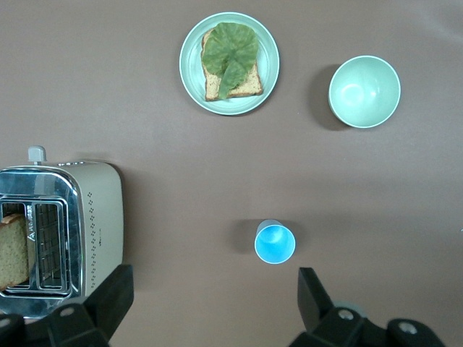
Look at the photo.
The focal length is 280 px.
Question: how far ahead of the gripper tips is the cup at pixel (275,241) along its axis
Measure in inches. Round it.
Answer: 17 inches.

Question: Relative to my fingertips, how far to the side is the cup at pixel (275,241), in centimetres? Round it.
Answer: 10 centimetres to the right.

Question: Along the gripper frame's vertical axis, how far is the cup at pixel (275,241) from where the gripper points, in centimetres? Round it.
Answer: 11 centimetres down.

